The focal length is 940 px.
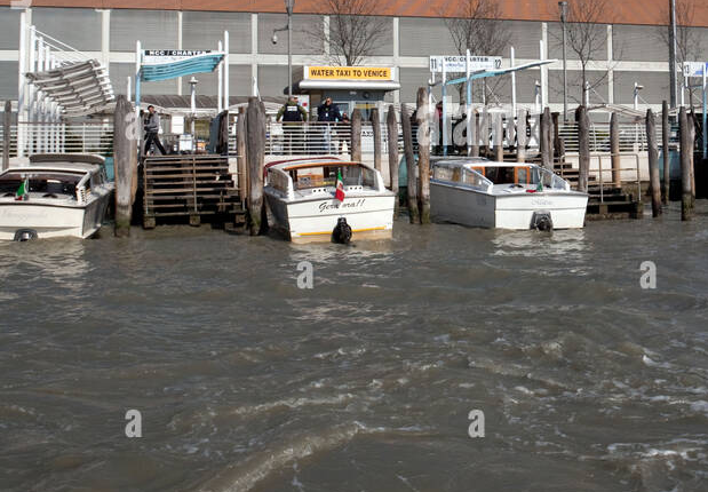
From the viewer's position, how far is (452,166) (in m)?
25.0

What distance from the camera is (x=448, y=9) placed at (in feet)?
191

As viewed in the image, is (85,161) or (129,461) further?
(85,161)

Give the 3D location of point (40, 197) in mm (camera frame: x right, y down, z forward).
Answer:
(-6456, -1054, 20574)

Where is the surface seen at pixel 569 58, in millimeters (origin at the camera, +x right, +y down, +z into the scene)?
(13804, -12027, 58591)

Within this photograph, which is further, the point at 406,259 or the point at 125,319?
the point at 406,259

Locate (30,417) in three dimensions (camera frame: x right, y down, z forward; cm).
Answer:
(-251, 133, 791)

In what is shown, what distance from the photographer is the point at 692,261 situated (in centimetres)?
1647

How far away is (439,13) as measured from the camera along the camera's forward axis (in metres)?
58.1

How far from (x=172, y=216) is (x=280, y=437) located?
17.1 m

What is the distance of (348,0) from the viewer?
55.0m

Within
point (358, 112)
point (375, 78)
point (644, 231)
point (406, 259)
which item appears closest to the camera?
point (406, 259)

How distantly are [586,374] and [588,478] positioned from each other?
277cm

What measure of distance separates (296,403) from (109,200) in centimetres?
1758

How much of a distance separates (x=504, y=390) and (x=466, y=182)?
51.0 feet

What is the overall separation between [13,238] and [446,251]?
9.00m

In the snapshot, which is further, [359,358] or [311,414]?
[359,358]

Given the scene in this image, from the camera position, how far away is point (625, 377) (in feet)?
28.1

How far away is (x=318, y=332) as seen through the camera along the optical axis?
35.7 ft

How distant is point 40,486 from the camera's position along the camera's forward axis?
6405 mm

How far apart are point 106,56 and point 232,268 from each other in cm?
4282

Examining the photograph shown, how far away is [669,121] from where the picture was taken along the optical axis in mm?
34227

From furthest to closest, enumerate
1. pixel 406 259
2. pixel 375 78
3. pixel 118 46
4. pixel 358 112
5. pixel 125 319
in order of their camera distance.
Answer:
pixel 118 46 > pixel 375 78 > pixel 358 112 > pixel 406 259 > pixel 125 319
